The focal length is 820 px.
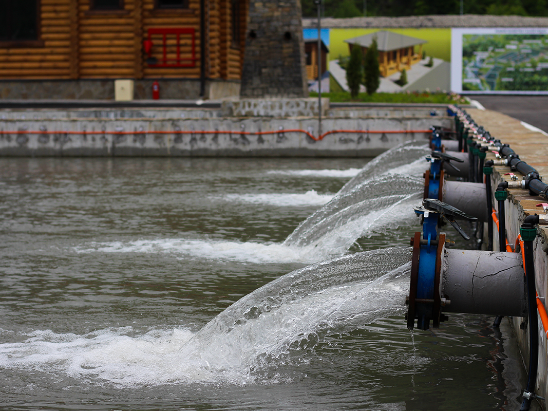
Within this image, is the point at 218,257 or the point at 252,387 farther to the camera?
the point at 218,257

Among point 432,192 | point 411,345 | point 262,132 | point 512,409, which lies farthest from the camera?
point 262,132

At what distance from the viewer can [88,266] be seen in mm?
8740

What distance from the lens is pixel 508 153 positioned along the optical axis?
7.38 metres

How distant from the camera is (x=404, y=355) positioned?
5.70 metres

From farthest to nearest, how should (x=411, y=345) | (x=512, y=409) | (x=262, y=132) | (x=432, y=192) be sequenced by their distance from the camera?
(x=262, y=132), (x=432, y=192), (x=411, y=345), (x=512, y=409)

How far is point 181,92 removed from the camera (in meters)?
33.6

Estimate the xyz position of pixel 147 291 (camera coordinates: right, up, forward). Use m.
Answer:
(-1.19, -0.80, 7.67)

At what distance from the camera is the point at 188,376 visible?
210 inches

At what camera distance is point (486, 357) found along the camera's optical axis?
5669mm

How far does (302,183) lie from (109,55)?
1982 cm

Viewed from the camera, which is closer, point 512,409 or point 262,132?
point 512,409

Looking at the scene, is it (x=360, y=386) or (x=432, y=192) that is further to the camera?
(x=432, y=192)

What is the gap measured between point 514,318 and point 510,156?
1.58 meters

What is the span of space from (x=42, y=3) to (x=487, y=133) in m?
28.3

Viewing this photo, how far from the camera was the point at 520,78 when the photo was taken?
42587 mm

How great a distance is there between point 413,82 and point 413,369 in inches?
1531

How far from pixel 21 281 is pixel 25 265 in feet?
2.43

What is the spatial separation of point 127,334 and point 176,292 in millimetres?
1388

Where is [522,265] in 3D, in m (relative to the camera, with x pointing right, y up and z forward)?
(1.46, -0.35, 4.78)

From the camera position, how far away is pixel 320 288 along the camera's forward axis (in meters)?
6.13

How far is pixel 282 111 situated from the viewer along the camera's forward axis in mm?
23764

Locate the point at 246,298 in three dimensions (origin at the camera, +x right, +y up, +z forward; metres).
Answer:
(-0.20, -0.70, 6.10)
